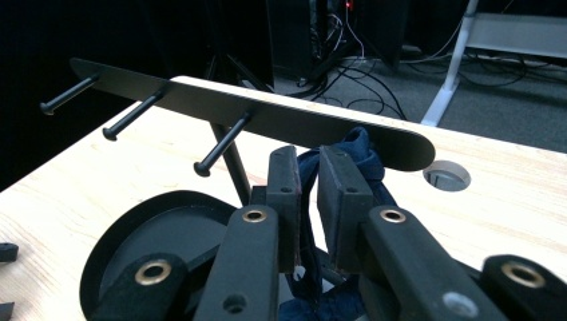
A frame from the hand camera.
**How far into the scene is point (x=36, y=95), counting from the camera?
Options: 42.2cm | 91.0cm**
91.0cm

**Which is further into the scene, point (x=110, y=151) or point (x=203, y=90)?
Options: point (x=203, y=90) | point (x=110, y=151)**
point (x=110, y=151)

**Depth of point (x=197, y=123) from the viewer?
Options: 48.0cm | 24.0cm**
48.0cm

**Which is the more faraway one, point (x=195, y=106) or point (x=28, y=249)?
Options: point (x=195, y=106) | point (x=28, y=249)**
point (x=28, y=249)

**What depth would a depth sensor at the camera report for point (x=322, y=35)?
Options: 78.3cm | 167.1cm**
167.1cm

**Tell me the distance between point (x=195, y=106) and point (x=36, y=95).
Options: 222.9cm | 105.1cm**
105.1cm

